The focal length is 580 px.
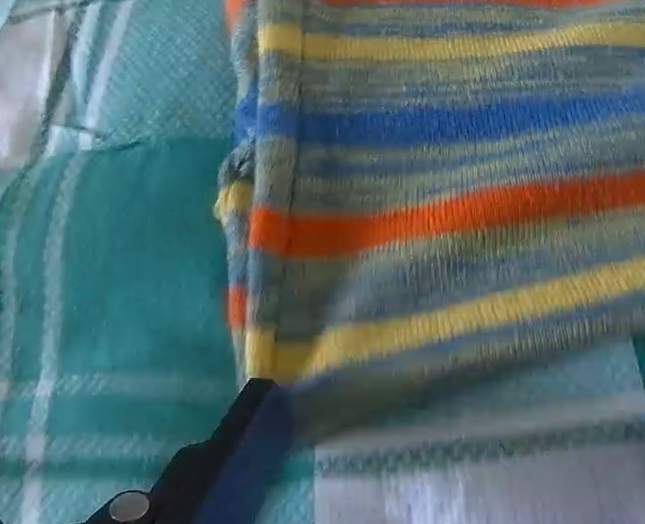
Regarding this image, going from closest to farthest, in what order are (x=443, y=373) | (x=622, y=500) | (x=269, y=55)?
1. (x=622, y=500)
2. (x=443, y=373)
3. (x=269, y=55)

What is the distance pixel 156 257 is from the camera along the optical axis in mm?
131

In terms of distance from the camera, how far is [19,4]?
0.652ft

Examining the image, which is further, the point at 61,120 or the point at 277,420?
the point at 61,120

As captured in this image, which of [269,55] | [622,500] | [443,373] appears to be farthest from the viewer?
[269,55]

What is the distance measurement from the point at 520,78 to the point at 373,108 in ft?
0.123

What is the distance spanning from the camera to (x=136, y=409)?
0.376ft

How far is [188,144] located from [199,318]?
0.163 ft

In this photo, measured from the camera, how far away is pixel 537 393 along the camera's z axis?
10.2 centimetres

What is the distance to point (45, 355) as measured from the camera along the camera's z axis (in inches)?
4.93

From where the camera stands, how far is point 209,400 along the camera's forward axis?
0.374 ft

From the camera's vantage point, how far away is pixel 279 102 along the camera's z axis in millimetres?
136

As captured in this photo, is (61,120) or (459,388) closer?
(459,388)

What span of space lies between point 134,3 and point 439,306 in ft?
0.495

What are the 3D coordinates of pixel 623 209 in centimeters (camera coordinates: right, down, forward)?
(6.7, -1.2, 11.5)

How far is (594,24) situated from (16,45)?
0.655 feet

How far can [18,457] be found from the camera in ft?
0.374

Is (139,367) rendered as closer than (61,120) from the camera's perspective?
Yes

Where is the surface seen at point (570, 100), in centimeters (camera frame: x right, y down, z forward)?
(5.9, -4.0, 12.5)

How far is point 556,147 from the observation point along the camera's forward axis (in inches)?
4.79

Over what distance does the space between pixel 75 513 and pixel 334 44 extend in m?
0.128

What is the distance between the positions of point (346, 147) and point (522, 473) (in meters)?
0.081

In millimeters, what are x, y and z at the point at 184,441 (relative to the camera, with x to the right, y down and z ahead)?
(-29, 36, 110)
